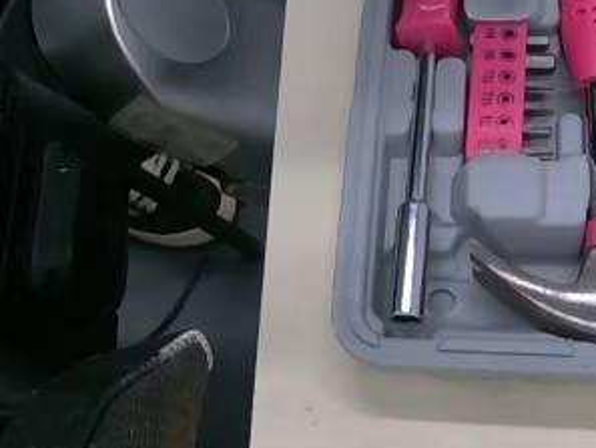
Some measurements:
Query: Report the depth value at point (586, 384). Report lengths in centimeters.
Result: approximately 20 cm
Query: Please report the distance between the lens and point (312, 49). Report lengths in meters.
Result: approximately 0.27 m
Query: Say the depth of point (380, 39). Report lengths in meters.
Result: approximately 0.25 m
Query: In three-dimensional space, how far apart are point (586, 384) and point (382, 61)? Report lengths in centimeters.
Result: approximately 12 cm
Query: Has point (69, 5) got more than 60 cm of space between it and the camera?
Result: no
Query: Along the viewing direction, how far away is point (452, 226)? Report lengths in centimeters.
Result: approximately 22 cm
